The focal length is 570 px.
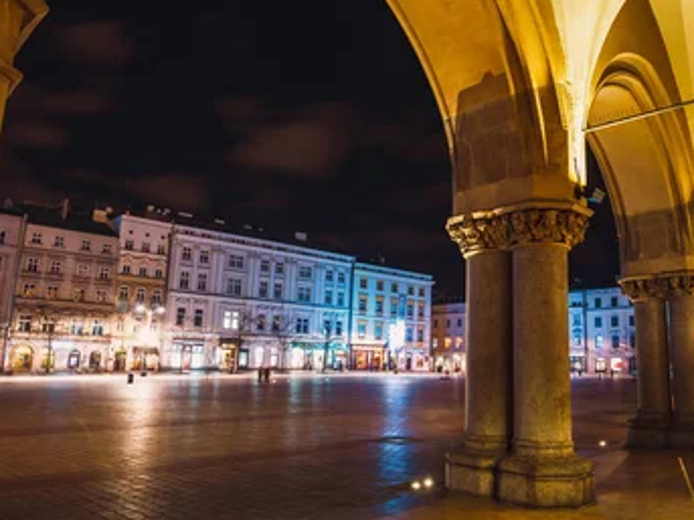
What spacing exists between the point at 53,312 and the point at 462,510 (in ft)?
175

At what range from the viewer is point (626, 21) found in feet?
30.9

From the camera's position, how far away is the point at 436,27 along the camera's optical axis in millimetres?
7449

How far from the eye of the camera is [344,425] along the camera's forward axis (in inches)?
579

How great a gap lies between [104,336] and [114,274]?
5.72 m

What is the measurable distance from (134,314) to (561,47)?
174 feet

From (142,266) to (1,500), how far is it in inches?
2056

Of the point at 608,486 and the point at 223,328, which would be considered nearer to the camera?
the point at 608,486

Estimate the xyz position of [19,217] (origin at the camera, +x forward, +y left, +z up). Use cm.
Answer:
(5216, 2617, 345)

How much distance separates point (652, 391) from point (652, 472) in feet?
10.3

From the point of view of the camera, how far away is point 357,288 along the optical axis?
69950 mm

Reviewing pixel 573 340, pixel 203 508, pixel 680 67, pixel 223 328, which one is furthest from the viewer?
pixel 573 340

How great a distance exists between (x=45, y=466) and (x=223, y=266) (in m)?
51.9

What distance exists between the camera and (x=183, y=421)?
50.2 ft

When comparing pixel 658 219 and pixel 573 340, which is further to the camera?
pixel 573 340

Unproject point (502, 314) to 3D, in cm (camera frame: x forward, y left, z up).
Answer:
(695, -197, -69)

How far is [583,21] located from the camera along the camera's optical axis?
7.38 metres

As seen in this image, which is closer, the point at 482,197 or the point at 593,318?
the point at 482,197

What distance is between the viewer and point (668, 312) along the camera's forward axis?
10.9 metres

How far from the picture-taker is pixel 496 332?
6.92 meters

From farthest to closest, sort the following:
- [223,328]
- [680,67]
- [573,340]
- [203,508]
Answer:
[573,340], [223,328], [680,67], [203,508]

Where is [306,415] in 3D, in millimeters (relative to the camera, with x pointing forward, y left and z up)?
(17338, 1073, -4608)

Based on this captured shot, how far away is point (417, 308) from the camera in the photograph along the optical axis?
75464 millimetres
